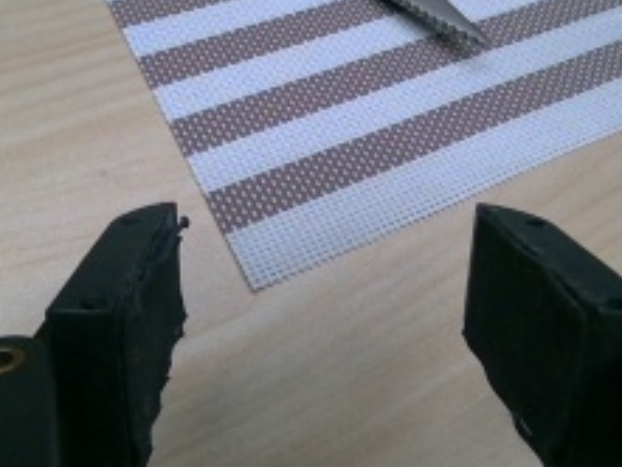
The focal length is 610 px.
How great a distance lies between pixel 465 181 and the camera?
15.2 centimetres

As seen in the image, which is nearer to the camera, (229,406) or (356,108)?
(229,406)

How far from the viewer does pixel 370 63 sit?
0.546ft

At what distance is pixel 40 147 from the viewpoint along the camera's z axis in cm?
14.0

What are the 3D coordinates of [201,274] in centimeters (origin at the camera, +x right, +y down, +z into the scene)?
(-2.4, 0.9, 13.1)

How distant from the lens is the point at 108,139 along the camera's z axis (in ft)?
0.472

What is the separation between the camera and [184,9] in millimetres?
167

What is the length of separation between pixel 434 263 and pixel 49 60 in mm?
109

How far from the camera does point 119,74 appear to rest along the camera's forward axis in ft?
0.503

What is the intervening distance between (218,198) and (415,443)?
0.219 ft

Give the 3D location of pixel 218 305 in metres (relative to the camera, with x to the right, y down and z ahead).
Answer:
(-0.020, 0.015, 0.128)

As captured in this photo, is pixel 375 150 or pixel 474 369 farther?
pixel 375 150

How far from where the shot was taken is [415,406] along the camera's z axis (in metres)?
0.124

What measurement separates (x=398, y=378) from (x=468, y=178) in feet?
0.179

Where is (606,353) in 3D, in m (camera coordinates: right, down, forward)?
(0.033, 0.013, 0.070)

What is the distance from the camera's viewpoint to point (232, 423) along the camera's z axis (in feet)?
0.385

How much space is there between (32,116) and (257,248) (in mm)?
65

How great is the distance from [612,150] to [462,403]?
3.25 inches

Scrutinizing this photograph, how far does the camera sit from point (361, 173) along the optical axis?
0.149 m

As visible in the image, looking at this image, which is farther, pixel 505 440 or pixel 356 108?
pixel 356 108

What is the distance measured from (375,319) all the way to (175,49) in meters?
0.088
